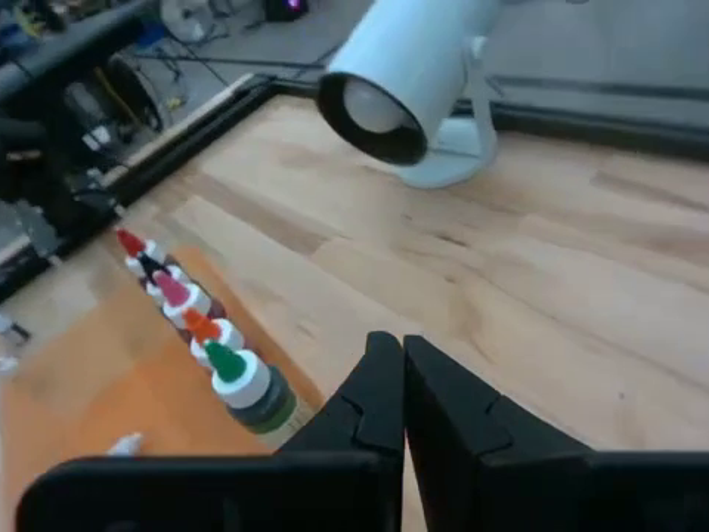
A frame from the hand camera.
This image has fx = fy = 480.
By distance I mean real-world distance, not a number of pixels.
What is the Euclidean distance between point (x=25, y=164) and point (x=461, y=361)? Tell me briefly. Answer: 50.1 centimeters or so.
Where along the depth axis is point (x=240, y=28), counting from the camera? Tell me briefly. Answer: Around 478.4 centimeters.
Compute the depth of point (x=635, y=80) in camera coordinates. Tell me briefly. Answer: Roughly 194.3 centimeters.
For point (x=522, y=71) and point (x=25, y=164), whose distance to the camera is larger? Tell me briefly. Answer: The farther one is point (x=522, y=71).
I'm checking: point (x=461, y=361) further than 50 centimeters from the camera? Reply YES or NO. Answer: NO
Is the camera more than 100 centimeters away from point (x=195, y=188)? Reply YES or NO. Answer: NO
